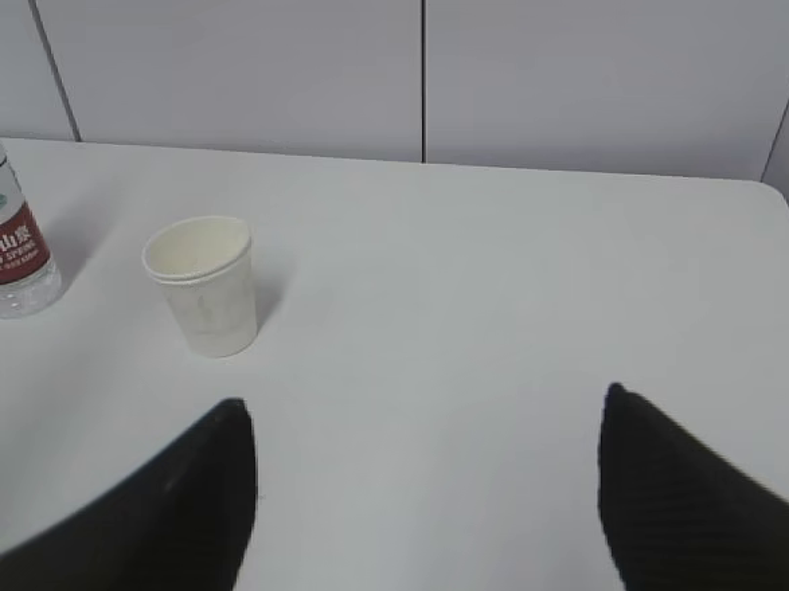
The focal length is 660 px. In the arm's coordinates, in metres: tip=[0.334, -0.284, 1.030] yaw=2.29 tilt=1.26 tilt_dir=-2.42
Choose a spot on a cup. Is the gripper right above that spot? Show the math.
Cup: at (198, 258)
Where the gripper would land: below the picture
Offset right in the picture ~ -0.165 m
Offset up in the picture ~ 0.324 m
Picture right, in the arm's axes = (cos(yaw), sin(yaw)) = (cos(2.29), sin(2.29)) = (-0.659, 0.752)
Picture up, in the arm's axes = (-sin(yaw), cos(yaw)) = (-0.752, -0.659)
Move = offset right * picture right + offset up * picture up = -0.165 * (-0.659, 0.752) + 0.324 * (-0.752, -0.659) = (-0.135, -0.338) m
New position = tip + move = (0.334, -0.284) + (-0.135, -0.338) = (0.199, -0.622) m
Length of the move = sqrt((-0.135)**2 + (-0.338)**2) = 0.364 m
Lined up (within 0.02 m)? 0.364 >= 0.02, so no
